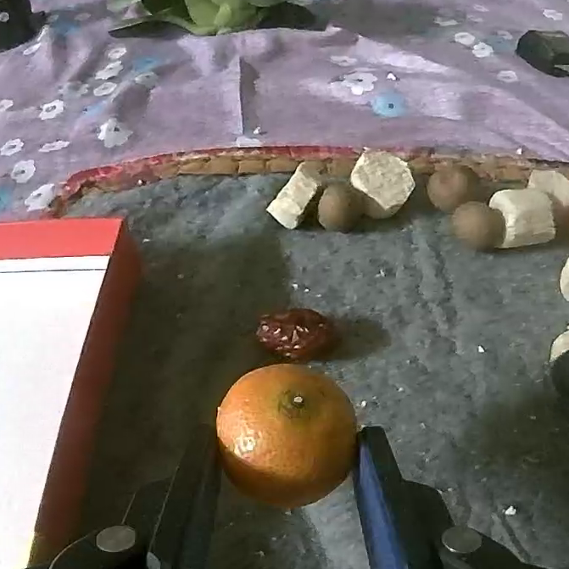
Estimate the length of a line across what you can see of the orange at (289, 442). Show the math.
Actual span: about 3.3 cm
Opposite edges: (269, 364), (305, 505)
Span in pixels = sqrt((305 - 269)^2 + (505 - 364)^2) = 146 px
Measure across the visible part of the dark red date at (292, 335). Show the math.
Actual span: about 3.0 cm
Opposite edges: (255, 335), (337, 335)
Span in pixels = 337 - 255 = 82 px
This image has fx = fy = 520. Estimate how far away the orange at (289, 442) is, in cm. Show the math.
Distance = focal length * actual span / span in pixels = 520 * 3.3 / 146 = 11.8 cm
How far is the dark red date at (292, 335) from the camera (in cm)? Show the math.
Distance = focal length * actual span / span in pixels = 520 * 3.0 / 82 = 19.0 cm
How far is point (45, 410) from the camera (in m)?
0.176
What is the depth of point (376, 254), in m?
0.228
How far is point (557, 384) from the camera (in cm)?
18.3
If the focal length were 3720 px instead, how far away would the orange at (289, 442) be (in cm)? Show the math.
Distance = focal length * actual span / span in pixels = 3720 * 3.3 / 146 = 84.1 cm
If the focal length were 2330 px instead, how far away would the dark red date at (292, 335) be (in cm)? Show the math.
Distance = focal length * actual span / span in pixels = 2330 * 3.0 / 82 = 85.2 cm
